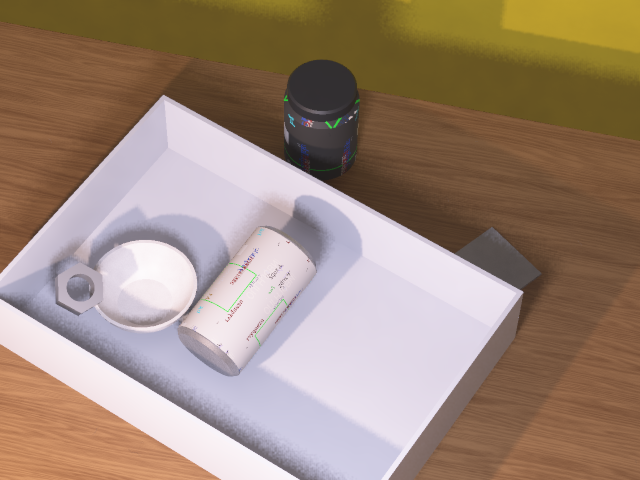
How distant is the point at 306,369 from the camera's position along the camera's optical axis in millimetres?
1717

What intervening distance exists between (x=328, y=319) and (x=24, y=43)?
433 mm

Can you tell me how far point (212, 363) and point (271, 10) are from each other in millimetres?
545

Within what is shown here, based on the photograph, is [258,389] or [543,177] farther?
[543,177]

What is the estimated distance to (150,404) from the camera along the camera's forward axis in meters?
1.632

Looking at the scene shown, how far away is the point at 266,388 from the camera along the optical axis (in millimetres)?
1706

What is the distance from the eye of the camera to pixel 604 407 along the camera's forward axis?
170.4 cm

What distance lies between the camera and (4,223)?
1.803m

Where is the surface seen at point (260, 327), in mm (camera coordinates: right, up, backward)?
(-51, -75, -1677)

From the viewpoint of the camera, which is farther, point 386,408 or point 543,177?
point 543,177

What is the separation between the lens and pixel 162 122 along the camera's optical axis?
5.943 ft

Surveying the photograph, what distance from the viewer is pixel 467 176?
1.841 meters

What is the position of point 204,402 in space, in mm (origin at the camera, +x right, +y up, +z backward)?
(-100, -140, -1697)

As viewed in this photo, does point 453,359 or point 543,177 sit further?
point 543,177

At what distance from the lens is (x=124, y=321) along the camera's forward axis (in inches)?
68.29

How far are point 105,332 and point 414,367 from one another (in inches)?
10.78

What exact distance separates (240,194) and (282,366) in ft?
0.618
